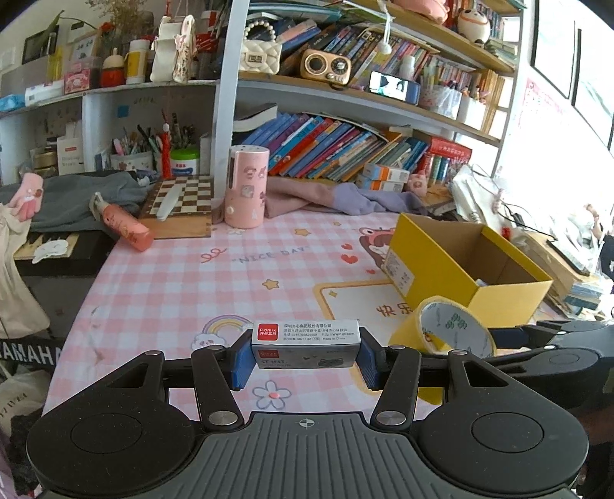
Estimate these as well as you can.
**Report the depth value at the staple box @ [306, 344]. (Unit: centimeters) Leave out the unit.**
11.4

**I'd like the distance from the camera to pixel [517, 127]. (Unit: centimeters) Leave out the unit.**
109.6

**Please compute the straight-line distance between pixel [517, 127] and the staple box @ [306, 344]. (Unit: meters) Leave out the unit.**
1.668

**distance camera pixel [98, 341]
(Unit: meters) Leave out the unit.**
0.278

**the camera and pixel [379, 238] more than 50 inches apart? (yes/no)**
No.

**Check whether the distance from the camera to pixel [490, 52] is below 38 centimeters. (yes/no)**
No.

